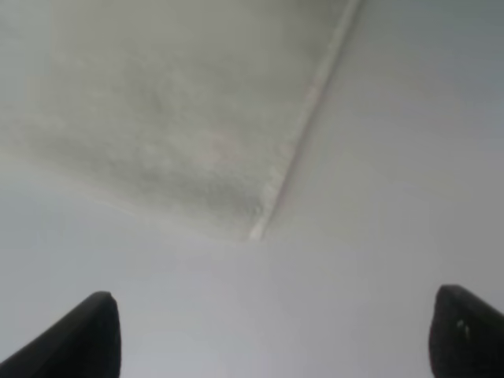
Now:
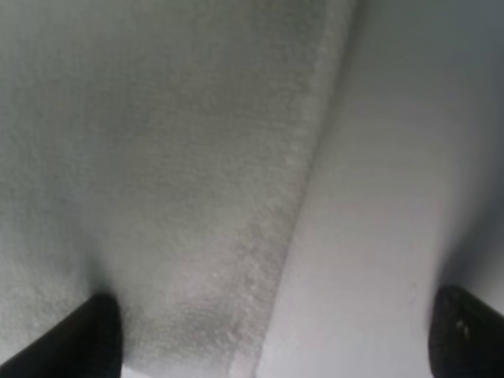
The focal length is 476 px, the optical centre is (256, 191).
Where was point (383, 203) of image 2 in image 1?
[351, 140]
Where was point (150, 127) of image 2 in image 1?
[245, 81]
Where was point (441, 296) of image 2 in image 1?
on the gripper
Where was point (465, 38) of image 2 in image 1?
[397, 65]
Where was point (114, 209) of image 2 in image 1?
[216, 121]
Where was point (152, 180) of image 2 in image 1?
[239, 109]
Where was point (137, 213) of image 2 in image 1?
[227, 125]
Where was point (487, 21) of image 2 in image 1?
[408, 59]
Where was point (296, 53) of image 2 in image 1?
[321, 58]
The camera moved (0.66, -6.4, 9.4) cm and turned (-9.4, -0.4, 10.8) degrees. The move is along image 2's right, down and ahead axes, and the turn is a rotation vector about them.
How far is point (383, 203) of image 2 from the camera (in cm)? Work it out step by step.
In image 1: (351, 140)
Lens distortion: small
Corrected for the turn = (351, 140) rotated by (9.4, 0.4, -10.8) degrees = (339, 41)
Shift in y = 41 - 203 = -162 px
Pixels from centre = 41 - 191 = -150 px
Depth = (focal length × move down - pixels from centre × move ahead) / shift = (476 × (-6.4) - (-150) × 9.4) / (-162) = (-3046.4 - (-1410)) / (-162) = -1636.4 / (-162) = 10.1 cm
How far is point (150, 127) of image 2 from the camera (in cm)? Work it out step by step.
In image 1: (245, 81)
Lens distortion: small
Corrected for the turn = (245, 81) rotated by (9.4, 0.4, -10.8) degrees = (219, -1)
Shift in y = -1 - 127 = -128 px
Pixels from centre = -1 - 191 = -192 px
Depth = (focal length × move down - pixels from centre × move ahead) / shift = (476 × (-6.4) - (-192) × 9.4) / (-128) = (-3046.4 - (-1804.8)) / (-128) = -1241.6 / (-128) = 9.7 cm
